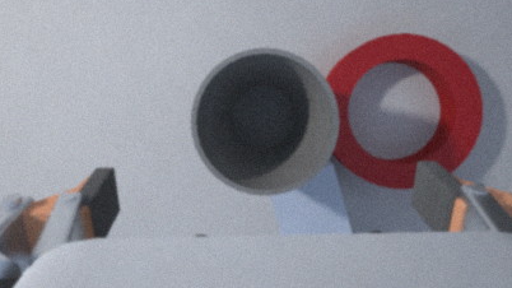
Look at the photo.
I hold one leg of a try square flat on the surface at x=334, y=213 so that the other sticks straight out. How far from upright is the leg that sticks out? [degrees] 0
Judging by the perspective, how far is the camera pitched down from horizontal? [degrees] 84
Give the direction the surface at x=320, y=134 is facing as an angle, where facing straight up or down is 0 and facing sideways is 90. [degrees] 83
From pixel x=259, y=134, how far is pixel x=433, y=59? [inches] 5.4
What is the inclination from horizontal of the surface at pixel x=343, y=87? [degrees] 0
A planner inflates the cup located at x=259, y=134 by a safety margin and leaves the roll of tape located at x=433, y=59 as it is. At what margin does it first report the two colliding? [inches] 0.5
